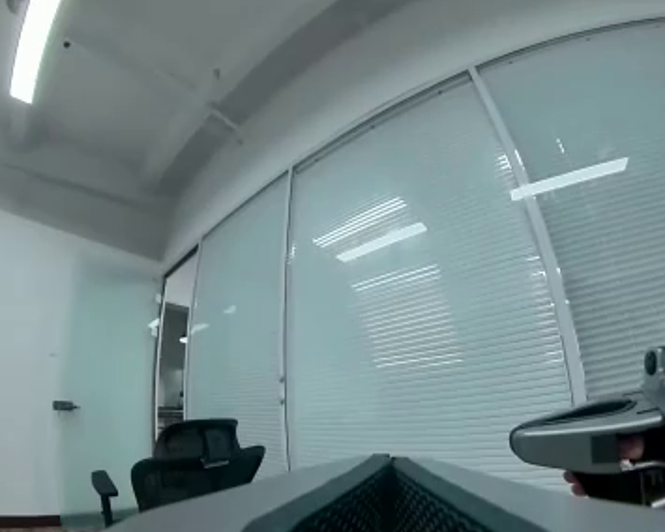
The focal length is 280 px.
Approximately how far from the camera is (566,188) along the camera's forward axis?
2.385ft

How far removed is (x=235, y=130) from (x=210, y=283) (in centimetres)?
134.7

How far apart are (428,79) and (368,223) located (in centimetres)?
85.1

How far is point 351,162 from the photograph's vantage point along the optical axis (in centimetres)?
144.2

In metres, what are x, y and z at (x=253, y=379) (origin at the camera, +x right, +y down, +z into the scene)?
(-0.409, 0.550, 1.343)

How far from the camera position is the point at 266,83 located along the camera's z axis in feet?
7.982

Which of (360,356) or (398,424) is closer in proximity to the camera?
(398,424)

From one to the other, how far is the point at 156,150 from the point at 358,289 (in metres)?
2.773

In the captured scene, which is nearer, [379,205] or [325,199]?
[379,205]

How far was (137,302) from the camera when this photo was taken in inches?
102.40

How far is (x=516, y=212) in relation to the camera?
81.0 centimetres

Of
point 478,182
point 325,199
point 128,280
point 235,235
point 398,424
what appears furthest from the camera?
point 128,280

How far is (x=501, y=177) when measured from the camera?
891mm

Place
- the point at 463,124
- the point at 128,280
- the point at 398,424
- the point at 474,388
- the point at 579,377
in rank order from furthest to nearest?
1. the point at 128,280
2. the point at 463,124
3. the point at 398,424
4. the point at 474,388
5. the point at 579,377

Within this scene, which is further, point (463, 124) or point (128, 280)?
point (128, 280)

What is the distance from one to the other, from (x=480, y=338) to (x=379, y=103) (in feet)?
4.355

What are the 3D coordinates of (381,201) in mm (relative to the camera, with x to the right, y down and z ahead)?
(201, -279, 1205)

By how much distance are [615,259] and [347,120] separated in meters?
1.465

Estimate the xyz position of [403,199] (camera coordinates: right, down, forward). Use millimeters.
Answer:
(280, -276, 1132)

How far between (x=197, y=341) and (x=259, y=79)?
221.8 cm

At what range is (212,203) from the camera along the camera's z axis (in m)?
2.459

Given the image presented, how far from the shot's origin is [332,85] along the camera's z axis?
189.3cm

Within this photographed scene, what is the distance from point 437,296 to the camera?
88.5cm
